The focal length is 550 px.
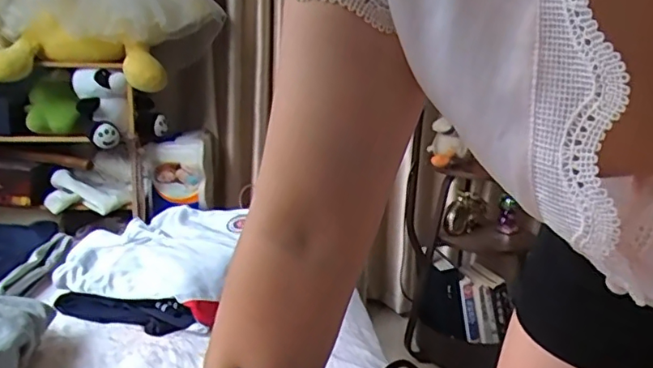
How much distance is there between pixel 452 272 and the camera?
4.826 ft

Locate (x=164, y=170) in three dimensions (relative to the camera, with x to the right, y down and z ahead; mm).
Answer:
(-436, -36, 1465)

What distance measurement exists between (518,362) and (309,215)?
0.376m

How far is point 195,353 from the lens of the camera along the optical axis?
2.458 ft

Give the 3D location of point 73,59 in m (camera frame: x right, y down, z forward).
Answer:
(-0.575, -0.282, 1.240)

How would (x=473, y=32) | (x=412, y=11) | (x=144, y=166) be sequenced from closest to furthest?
(x=473, y=32), (x=412, y=11), (x=144, y=166)

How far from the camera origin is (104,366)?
27.75 inches

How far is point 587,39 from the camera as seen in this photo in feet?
0.634

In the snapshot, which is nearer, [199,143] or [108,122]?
[108,122]

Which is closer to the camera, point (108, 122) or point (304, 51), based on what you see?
point (108, 122)

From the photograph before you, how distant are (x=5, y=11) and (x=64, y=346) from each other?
0.809 metres

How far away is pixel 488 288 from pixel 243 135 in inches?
32.41

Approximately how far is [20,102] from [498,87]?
1333mm

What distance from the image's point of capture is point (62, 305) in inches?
32.74

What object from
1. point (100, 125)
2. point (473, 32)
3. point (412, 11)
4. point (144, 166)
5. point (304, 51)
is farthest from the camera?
point (304, 51)

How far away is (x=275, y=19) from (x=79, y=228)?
0.771m

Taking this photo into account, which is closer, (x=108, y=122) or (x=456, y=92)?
(x=456, y=92)

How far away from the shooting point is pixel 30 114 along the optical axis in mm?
1297

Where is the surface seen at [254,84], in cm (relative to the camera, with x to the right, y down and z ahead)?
(-20.8, -28.8, 158.3)

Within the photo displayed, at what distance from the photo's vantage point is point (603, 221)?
204mm

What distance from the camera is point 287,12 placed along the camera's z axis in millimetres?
1497

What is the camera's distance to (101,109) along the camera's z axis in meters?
1.318

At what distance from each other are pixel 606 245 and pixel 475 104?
7.6 centimetres
